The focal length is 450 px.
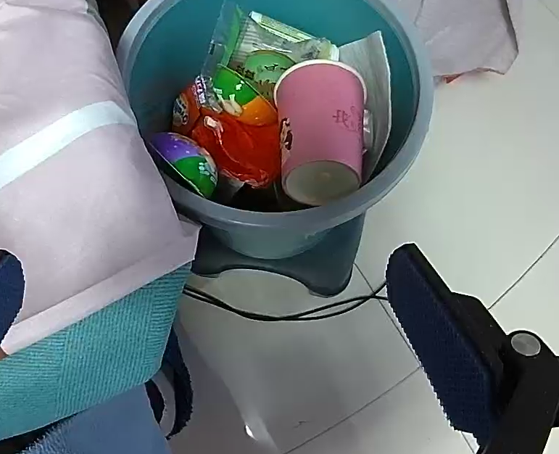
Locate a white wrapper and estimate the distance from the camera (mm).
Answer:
(374, 81), 314 mm

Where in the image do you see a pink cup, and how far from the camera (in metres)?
(321, 125), 0.286 metres

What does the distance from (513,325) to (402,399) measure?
0.227 meters

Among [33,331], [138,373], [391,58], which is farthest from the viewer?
[391,58]

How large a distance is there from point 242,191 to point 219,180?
0.018 metres

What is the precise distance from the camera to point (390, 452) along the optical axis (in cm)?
63.2

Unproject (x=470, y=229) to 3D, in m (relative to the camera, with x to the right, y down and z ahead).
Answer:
(0.332, 0.018, 0.727)

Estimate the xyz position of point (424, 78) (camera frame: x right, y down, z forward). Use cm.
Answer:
(10.6, -10.0, 29.4)

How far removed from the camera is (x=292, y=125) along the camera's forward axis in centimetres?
29.3

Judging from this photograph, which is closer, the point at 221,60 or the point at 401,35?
the point at 401,35

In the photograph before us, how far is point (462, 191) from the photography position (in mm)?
744

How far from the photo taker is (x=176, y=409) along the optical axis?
0.584 meters

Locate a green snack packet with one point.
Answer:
(262, 42)

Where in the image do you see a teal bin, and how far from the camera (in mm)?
(412, 125), 289 mm

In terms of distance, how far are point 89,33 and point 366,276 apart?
1.855 ft

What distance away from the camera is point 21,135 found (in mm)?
199

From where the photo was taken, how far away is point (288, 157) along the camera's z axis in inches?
11.32

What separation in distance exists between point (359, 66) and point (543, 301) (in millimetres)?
610

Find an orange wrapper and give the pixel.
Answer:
(249, 142)

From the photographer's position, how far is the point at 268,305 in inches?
27.04

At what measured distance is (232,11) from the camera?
0.328 meters

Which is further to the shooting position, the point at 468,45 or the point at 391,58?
the point at 468,45
